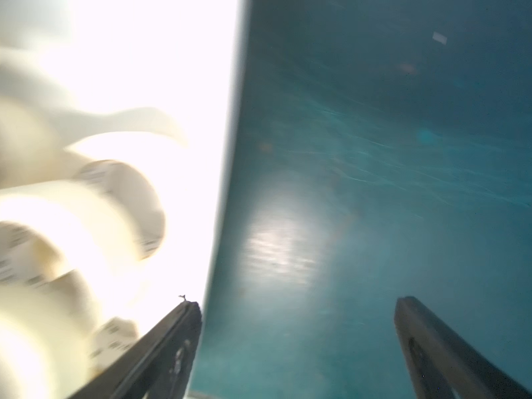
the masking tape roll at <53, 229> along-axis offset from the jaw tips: 51 millimeters
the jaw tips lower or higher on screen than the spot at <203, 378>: Higher
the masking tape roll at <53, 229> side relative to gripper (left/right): Left
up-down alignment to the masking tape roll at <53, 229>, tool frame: 8 millimeters up
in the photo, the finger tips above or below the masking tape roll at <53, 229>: Below
